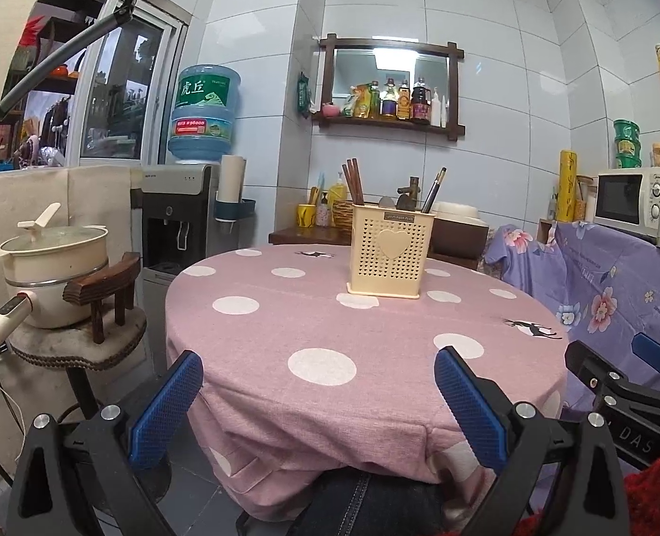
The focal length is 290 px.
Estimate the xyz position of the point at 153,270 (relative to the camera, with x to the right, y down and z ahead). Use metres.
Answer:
(-0.689, 0.010, 0.987)

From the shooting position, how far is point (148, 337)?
107.9 cm

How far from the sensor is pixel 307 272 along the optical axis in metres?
0.614

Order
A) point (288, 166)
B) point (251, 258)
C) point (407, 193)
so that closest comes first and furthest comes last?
point (251, 258)
point (288, 166)
point (407, 193)

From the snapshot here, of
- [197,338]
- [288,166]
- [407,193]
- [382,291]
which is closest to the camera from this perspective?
[197,338]

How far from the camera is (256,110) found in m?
1.050

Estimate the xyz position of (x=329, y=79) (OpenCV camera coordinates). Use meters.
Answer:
(0.008, -0.994, 1.300)

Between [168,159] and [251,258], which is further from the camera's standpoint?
[168,159]

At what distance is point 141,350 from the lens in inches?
41.50

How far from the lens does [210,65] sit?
0.818m

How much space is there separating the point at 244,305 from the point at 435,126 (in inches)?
48.99

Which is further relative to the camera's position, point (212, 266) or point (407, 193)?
point (407, 193)

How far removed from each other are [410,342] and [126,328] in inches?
21.33

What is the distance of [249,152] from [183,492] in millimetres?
1284

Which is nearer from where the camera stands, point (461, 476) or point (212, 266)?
point (461, 476)

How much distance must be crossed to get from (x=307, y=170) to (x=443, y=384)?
144.4cm

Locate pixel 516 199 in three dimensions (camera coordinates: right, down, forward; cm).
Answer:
(98.1, -35.4, 125.9)

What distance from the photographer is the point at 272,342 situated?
1.047 feet

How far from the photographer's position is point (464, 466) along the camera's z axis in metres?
0.201

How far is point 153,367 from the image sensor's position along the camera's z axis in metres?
1.134

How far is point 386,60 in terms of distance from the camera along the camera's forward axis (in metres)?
1.232

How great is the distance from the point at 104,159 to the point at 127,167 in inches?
4.29

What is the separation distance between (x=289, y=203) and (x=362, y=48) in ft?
3.177
